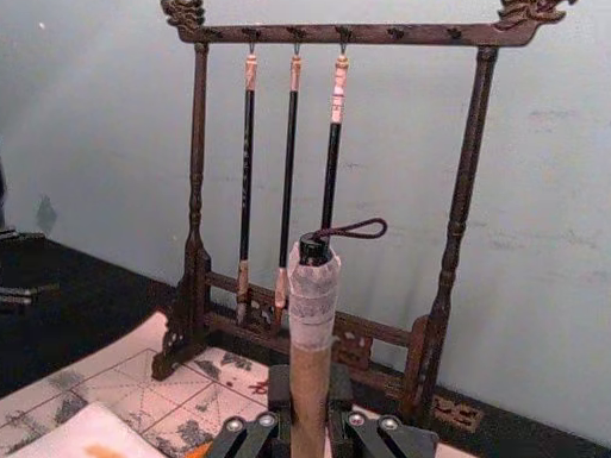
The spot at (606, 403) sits 43.2 centimetres from the camera.
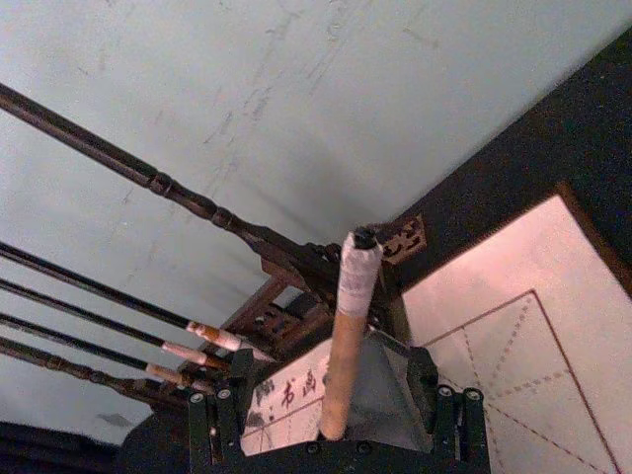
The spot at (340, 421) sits 18.6 centimetres from the camera.
